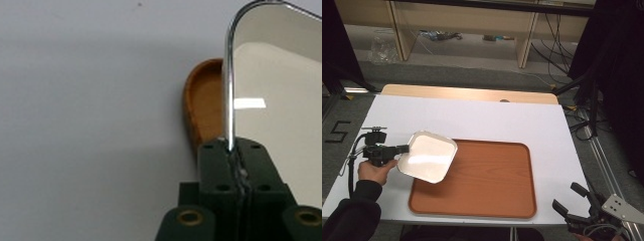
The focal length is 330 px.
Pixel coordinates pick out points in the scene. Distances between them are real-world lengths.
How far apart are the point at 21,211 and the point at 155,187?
0.201 feet

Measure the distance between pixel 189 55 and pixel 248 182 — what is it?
0.154 metres

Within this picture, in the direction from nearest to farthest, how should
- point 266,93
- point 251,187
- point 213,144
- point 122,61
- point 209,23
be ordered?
point 251,187
point 213,144
point 266,93
point 122,61
point 209,23

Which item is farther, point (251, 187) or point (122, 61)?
point (122, 61)

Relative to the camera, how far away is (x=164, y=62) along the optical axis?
212mm

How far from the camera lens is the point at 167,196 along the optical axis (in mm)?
170

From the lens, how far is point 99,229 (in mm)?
152

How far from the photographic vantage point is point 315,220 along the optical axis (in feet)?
0.219

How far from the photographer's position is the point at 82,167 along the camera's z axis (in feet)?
0.538

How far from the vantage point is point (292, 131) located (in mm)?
162

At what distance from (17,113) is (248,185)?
12.7cm

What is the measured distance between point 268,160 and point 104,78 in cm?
12.4

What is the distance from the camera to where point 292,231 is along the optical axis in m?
0.063

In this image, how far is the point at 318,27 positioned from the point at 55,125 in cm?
14.1

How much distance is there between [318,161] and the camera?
0.160m

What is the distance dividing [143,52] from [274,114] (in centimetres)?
9.1

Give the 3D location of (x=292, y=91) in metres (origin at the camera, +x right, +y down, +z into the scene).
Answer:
(0.071, -0.016, 0.171)

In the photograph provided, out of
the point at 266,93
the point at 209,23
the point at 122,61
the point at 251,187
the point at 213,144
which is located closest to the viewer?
the point at 251,187

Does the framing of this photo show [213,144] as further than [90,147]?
No

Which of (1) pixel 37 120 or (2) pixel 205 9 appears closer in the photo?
(1) pixel 37 120

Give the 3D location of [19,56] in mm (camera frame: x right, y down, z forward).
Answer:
(-72, -32, 181)

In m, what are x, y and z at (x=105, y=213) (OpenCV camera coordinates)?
(-0.026, 0.044, 0.157)

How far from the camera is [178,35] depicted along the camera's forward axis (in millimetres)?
228
